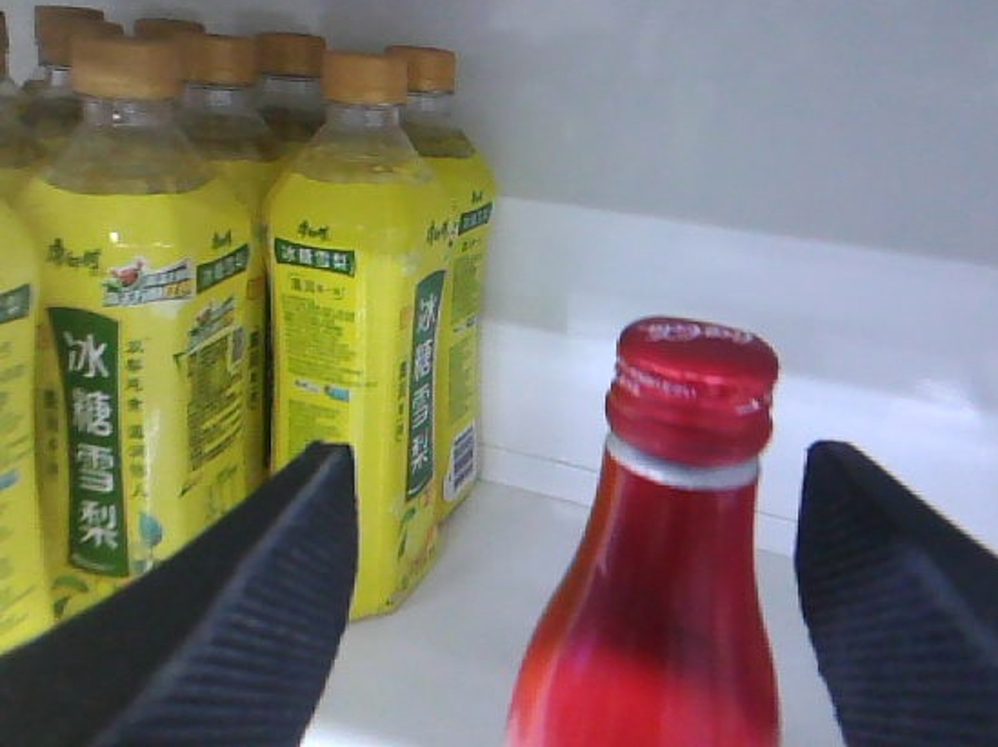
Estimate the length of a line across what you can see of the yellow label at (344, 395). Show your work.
Actual size ≈ 6.0 cm
Opposite edges: (276, 393), (432, 399)
Apparent size = √((432 - 276)² + (399 - 393)²) = 156 px
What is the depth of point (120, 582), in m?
0.29
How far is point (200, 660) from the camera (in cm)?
7.1
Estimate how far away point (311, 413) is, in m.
0.33
